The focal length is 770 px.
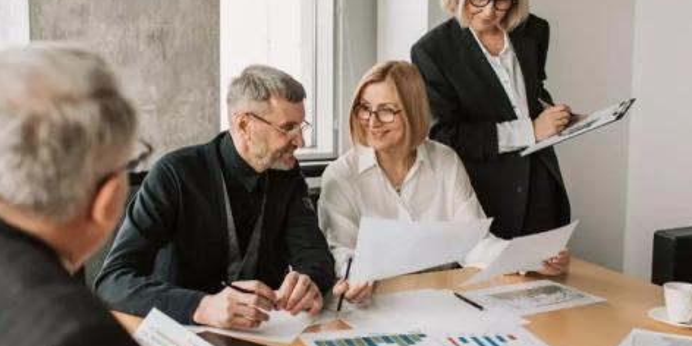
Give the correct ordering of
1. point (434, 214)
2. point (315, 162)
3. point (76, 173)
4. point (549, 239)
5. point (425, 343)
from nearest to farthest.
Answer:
point (76, 173) < point (425, 343) < point (549, 239) < point (434, 214) < point (315, 162)

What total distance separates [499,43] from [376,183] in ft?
2.20

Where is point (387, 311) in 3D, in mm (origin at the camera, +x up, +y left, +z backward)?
(-305, -92, -1707)

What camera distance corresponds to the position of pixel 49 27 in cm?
248

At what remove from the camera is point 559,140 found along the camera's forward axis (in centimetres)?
219

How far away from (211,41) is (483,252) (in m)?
1.30

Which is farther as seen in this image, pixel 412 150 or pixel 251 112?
pixel 412 150

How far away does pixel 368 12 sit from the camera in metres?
3.31

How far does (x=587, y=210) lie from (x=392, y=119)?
5.63 ft

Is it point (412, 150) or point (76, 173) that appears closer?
point (76, 173)

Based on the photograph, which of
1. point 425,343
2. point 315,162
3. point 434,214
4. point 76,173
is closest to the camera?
point 76,173

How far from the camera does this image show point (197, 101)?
2.81 metres

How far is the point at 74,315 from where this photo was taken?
0.70 metres

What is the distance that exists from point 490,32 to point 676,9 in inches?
54.7

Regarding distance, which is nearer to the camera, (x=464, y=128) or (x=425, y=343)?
(x=425, y=343)

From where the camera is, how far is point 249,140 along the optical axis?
6.33ft

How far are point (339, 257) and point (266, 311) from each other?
550 millimetres

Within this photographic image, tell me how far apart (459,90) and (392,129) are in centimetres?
37

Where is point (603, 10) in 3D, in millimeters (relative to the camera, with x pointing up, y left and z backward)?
(719, -1140, -3475)

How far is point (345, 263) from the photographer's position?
6.75 ft

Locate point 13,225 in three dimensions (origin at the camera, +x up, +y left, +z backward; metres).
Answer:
(-0.05, 0.35, -0.79)

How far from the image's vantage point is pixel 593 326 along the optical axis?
65.0 inches

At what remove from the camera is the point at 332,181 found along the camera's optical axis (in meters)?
2.24
